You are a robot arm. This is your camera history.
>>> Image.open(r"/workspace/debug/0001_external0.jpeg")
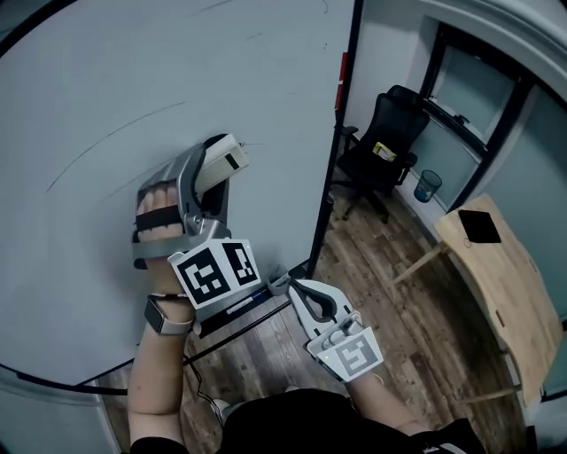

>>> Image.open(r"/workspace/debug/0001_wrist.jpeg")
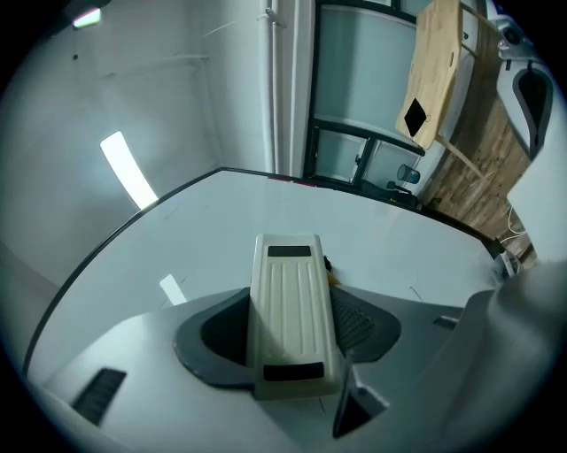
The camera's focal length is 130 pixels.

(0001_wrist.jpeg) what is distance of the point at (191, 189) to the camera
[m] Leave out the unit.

0.23

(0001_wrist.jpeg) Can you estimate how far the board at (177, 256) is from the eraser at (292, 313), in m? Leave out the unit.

0.13

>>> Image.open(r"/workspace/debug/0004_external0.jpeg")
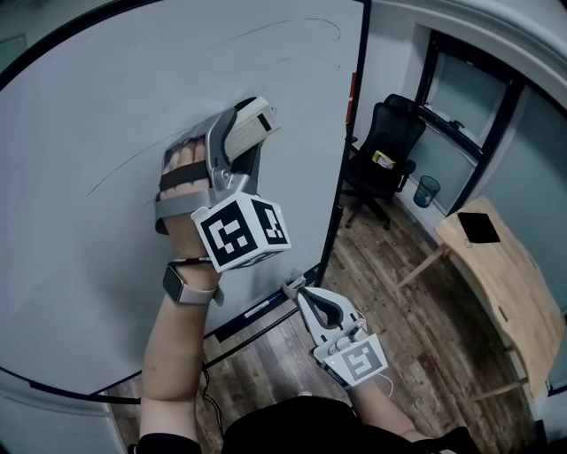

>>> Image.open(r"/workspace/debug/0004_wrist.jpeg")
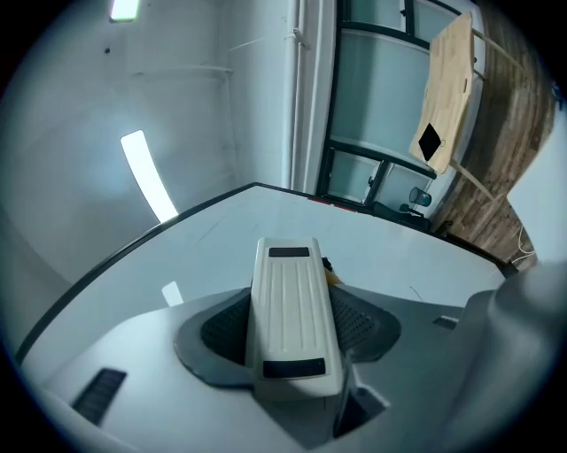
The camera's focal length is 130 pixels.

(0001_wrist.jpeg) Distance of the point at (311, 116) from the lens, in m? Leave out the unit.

1.53

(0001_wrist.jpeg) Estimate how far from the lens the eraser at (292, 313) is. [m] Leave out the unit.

0.07

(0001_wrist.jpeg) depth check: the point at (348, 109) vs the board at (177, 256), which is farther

point at (348, 109)

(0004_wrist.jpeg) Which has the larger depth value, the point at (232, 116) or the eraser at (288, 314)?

point at (232, 116)

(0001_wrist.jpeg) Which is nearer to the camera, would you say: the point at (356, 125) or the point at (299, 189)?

point at (299, 189)

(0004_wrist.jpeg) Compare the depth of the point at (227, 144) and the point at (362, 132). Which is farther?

point at (227, 144)

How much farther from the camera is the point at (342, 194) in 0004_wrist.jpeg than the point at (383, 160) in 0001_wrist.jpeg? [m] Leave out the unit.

0.56

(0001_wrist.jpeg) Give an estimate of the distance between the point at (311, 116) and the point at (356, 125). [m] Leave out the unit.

0.62

